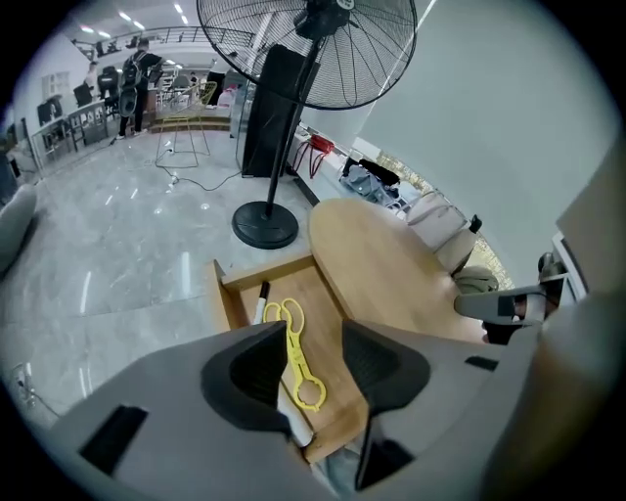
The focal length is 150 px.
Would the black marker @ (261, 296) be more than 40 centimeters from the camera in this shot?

no

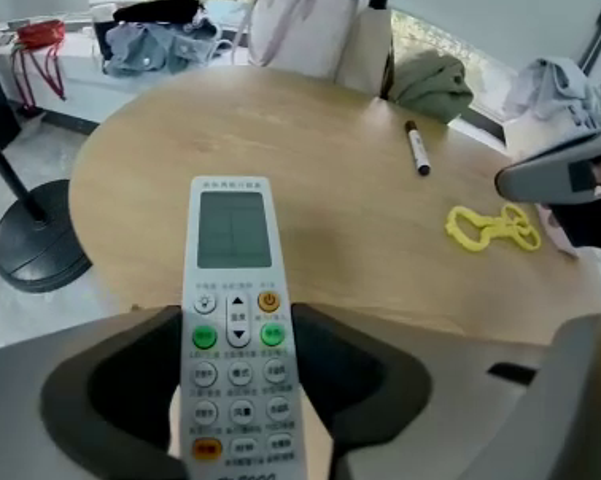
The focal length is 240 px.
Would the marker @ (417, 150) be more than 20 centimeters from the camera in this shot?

yes

